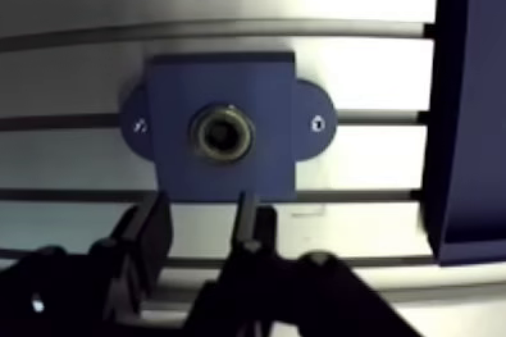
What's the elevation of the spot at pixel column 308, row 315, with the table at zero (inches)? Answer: 6.4 inches
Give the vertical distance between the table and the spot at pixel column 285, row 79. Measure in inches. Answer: 1.0 inches
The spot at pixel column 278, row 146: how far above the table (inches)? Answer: 1.0 inches
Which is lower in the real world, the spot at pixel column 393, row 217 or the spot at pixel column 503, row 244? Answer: the spot at pixel column 393, row 217
